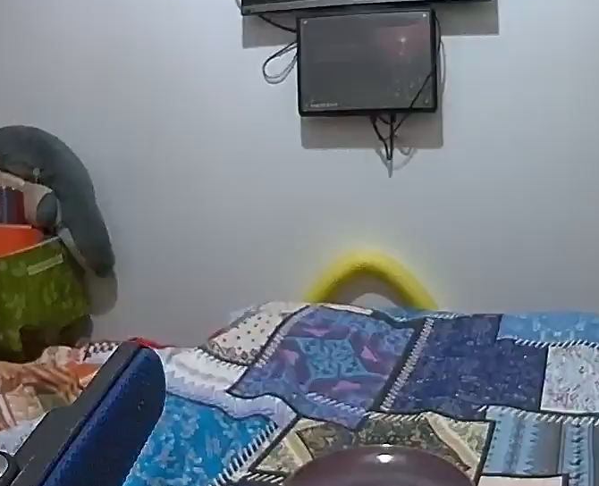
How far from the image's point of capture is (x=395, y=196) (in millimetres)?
1585

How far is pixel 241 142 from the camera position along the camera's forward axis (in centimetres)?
167.4

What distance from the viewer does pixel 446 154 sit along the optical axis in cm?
151.8

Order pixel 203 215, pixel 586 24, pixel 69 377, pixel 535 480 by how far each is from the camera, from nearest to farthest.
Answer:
pixel 535 480 < pixel 69 377 < pixel 586 24 < pixel 203 215

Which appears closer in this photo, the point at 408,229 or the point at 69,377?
the point at 69,377

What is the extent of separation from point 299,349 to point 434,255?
88.9 centimetres

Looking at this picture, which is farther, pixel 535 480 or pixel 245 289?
pixel 245 289

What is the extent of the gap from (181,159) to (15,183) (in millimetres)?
592

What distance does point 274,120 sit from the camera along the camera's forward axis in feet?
5.36

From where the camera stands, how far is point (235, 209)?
5.664 ft

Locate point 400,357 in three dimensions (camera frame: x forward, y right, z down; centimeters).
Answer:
(81.5, 14.8, 17.5)

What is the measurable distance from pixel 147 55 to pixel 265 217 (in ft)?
2.17

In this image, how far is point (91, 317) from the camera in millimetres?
1977

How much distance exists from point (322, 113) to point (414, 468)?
1.14 meters

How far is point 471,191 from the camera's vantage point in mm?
1522

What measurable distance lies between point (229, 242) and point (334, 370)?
1.02 meters

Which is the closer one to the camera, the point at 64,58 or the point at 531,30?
the point at 531,30

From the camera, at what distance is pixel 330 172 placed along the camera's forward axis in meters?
1.62

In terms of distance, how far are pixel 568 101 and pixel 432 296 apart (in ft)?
2.30

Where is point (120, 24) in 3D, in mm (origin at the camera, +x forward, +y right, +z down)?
(1706, -631, -717)

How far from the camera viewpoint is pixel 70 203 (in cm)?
172.1

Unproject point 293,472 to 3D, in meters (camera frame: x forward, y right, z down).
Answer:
(0.548, -0.013, 0.241)

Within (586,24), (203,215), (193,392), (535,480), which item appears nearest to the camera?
(535,480)
